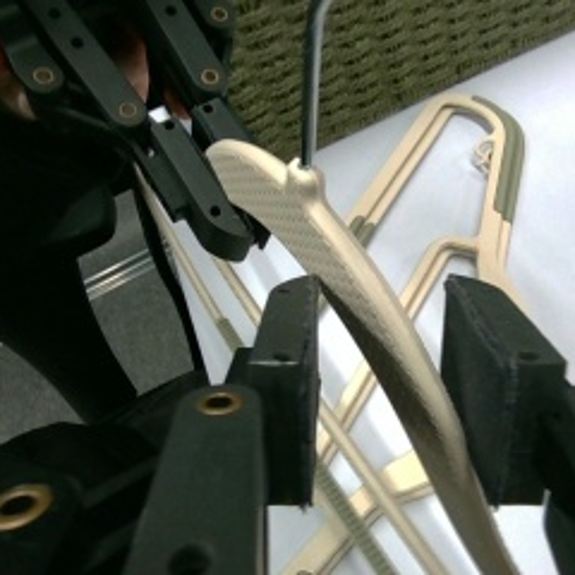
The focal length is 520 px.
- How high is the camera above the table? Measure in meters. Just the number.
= 0.214
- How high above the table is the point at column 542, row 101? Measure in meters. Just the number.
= 0.000
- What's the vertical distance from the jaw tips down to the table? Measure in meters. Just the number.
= 0.125
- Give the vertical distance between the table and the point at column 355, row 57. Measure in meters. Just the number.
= 0.053
